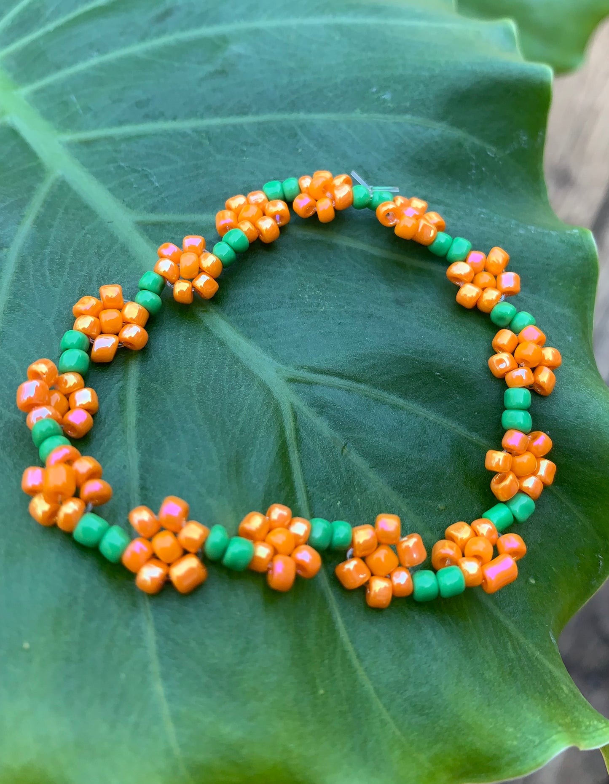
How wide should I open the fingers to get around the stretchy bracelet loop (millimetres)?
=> 62 mm
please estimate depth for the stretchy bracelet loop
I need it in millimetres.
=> 99 mm
